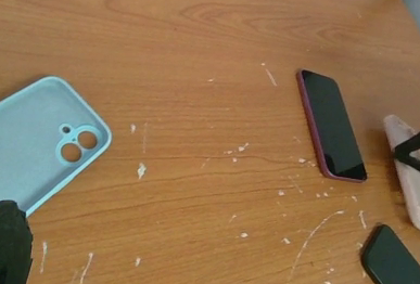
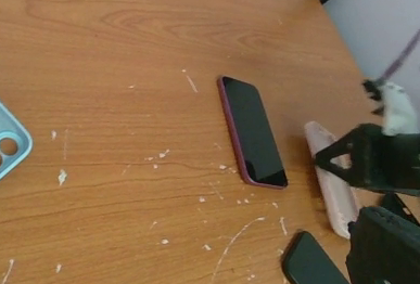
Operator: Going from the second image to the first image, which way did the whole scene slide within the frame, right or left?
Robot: right
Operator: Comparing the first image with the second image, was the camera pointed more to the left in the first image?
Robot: yes
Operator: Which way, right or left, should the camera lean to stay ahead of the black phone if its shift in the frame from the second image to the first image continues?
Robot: right
